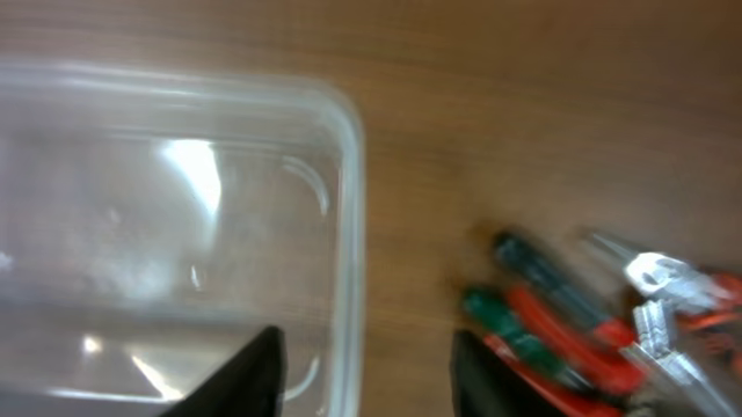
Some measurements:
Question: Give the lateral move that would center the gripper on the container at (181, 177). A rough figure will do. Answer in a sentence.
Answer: Measured sideways from the fingers, the position of the container at (181, 177) is 0.11 metres to the left.

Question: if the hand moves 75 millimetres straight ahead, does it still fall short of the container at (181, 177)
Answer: Yes

